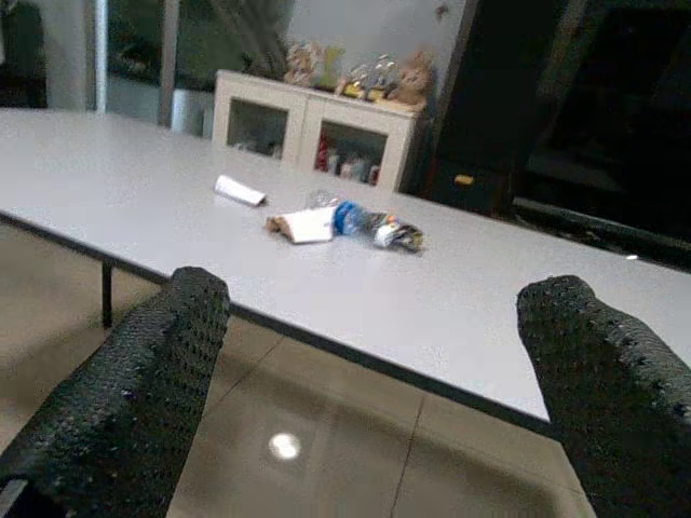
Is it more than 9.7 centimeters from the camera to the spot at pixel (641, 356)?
no

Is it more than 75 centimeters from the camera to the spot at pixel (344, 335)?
no

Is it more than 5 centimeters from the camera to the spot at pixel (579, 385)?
yes

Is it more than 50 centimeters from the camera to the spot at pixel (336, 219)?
yes

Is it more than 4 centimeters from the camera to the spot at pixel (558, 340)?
yes

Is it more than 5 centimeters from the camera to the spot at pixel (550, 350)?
yes

